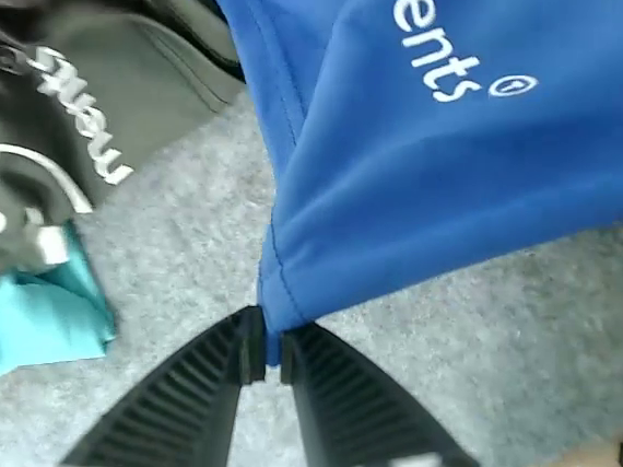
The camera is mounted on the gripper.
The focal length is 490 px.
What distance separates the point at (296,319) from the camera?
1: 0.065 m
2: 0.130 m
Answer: 2
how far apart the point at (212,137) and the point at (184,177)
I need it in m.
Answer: 0.022 m
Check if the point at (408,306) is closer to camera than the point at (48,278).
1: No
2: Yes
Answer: 2
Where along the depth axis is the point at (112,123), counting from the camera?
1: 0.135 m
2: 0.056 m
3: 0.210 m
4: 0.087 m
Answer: 3
